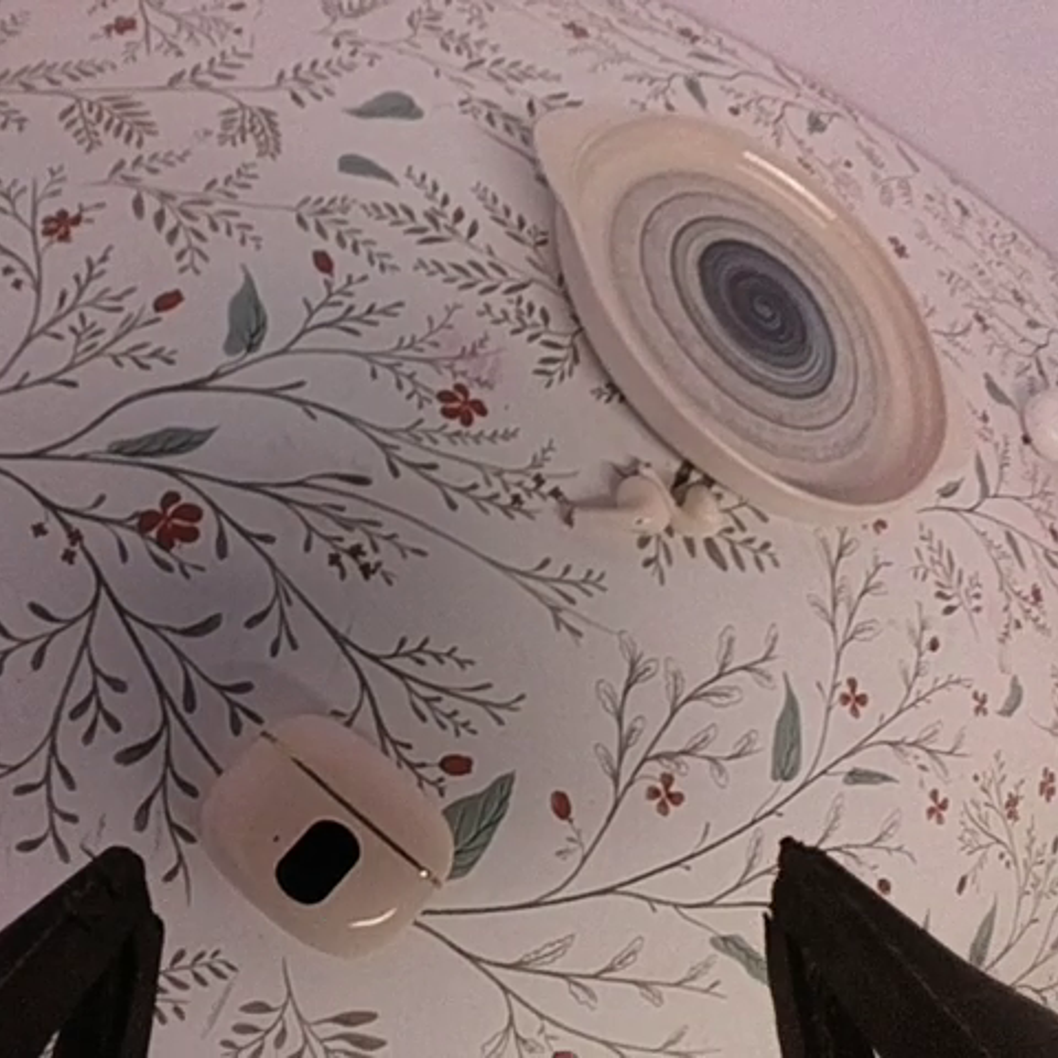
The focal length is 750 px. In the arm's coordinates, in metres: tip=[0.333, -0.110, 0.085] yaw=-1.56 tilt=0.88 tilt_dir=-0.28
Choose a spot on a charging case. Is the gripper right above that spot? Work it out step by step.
Charging case: at (318, 827)
Spot straight below the gripper: (368, 865)
Offset right in the image ~ -0.011 m
Offset up in the image ~ 0.008 m
Image right, in the arm's axes = (cos(yaw), sin(yaw)) = (cos(-1.56), sin(-1.56)) = (0.011, -1.000)
Image up, in the arm's axes = (-sin(yaw), cos(yaw)) = (1.000, 0.011)
Move = offset right * image right + offset up * image up = -0.011 * (0.011, -1.000) + 0.008 * (1.000, 0.011) = (0.008, 0.011) m
Target = tip + move = (0.333, -0.110) + (0.008, 0.011) = (0.341, -0.099) m
Distance to move = sqrt(0.008**2 + 0.011**2) = 0.014 m
Lined up (within 0.02 m)? 0.014 < 0.02, so yes
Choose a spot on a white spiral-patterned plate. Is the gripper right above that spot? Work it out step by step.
White spiral-patterned plate: at (748, 318)
Spot straight below the gripper: (368, 865)
Offset right in the image ~ 0.140 m
Offset up in the image ~ 0.183 m
Image right, in the arm's axes = (cos(yaw), sin(yaw)) = (cos(-1.56), sin(-1.56)) = (0.011, -1.000)
Image up, in the arm's axes = (-sin(yaw), cos(yaw)) = (1.000, 0.011)
Move = offset right * image right + offset up * image up = 0.140 * (0.011, -1.000) + 0.183 * (1.000, 0.011) = (0.185, -0.138) m
Target = tip + move = (0.333, -0.110) + (0.185, -0.138) = (0.518, -0.248) m
Distance to move = sqrt(0.185**2 + (-0.138)**2) = 0.231 m
Lined up (within 0.02 m)? 0.231 >= 0.02, so no
